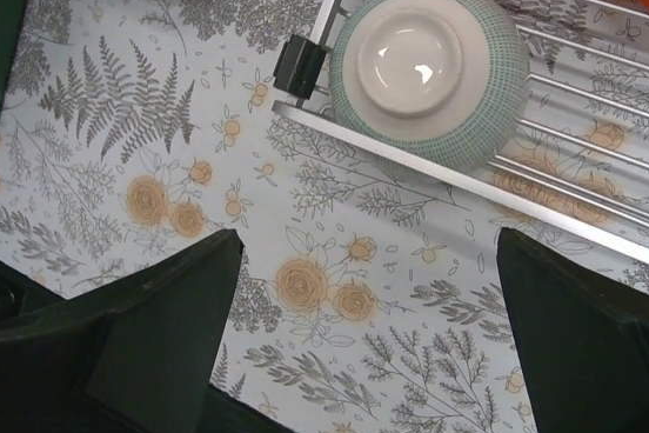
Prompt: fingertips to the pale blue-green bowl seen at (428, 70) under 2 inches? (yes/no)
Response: no

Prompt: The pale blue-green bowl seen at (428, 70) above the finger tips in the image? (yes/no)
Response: Yes.

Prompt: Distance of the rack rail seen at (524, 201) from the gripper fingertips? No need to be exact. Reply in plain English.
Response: That's about 3 inches.

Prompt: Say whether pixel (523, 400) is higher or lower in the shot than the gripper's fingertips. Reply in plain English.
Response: In the shot, pixel (523, 400) appears lower than the gripper's fingertips.

